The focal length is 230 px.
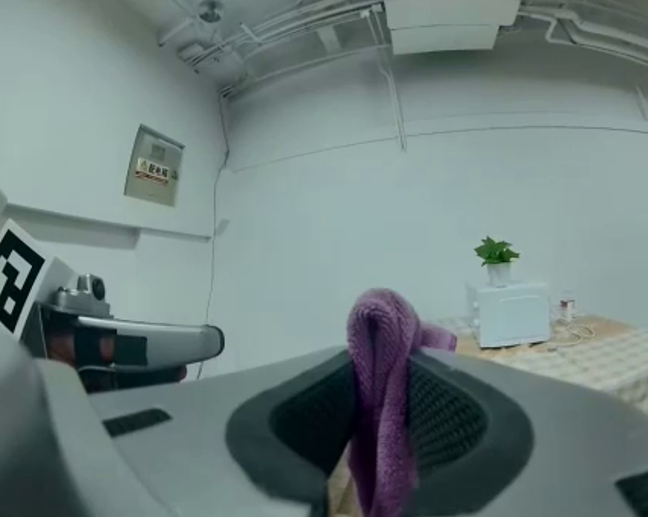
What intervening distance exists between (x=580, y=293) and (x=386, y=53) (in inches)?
102.57

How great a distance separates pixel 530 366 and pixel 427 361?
83.8cm

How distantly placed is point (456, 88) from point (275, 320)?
8.196ft

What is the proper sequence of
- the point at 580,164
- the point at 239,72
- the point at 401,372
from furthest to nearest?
1. the point at 239,72
2. the point at 580,164
3. the point at 401,372

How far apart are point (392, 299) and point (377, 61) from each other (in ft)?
7.980

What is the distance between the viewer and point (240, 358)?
83.42 inches

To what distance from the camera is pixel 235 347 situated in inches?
84.23

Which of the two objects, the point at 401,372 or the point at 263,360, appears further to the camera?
the point at 263,360

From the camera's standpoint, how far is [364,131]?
1684 millimetres

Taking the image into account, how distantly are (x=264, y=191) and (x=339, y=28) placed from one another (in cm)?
171.8

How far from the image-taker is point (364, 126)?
168.5cm

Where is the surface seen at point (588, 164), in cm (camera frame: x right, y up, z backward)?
(203.2, 72.0, -94.7)

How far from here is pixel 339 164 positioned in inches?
69.50

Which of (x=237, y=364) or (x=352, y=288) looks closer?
(x=352, y=288)

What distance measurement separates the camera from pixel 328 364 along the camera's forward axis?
0.091 metres

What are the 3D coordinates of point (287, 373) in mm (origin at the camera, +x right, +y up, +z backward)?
(-15, -42, -83)

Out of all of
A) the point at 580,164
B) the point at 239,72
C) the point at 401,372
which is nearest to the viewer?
the point at 401,372

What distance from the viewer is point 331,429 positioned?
8.4 cm

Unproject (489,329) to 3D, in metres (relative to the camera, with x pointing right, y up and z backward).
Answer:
(0.638, -0.305, -0.743)

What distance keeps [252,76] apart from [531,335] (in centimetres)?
301.4

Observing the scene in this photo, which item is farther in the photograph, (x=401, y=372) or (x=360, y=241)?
(x=360, y=241)

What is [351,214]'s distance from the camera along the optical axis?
1.717m

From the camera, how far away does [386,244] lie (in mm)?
1608
